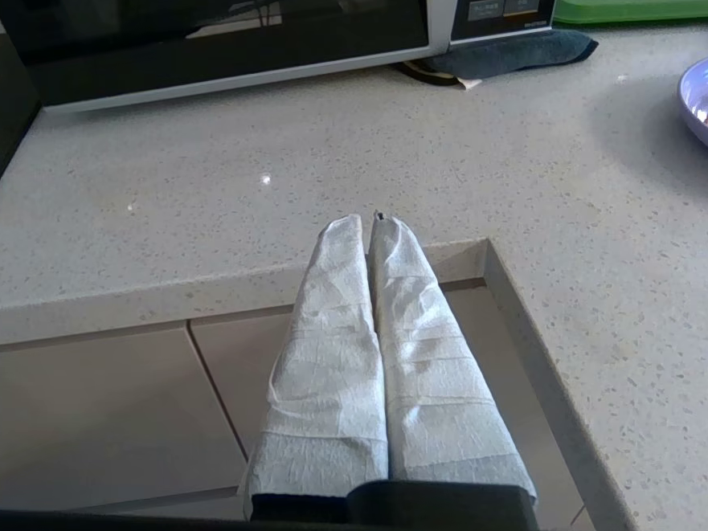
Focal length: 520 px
> What's the distance from my viewpoint to the dark folded cloth at x=504, y=51 (millimeters)? Digits only.
504
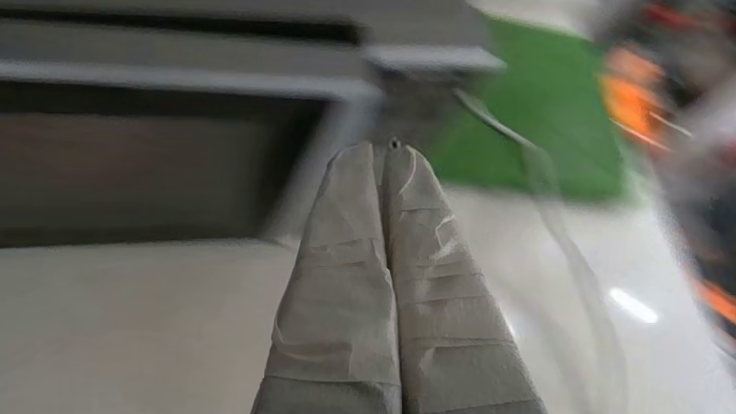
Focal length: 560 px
> What's the distance from my viewpoint to the microwave at x=27, y=166 (millimeters)? Digits only.
364
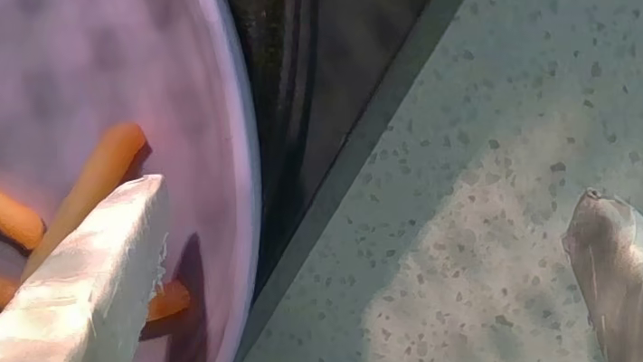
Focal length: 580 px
> What's the distance from my viewpoint to the speckled table at x=591, y=43 (millimeters)? Digits only.
159
